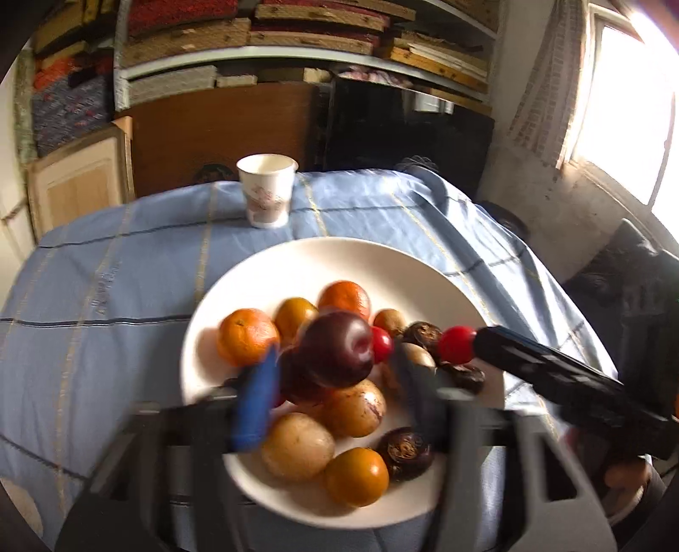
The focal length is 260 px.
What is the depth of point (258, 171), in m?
0.320
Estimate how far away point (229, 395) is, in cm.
8.0
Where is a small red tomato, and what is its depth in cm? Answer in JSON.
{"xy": [382, 345], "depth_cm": 19.4}
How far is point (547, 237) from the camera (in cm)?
107.3
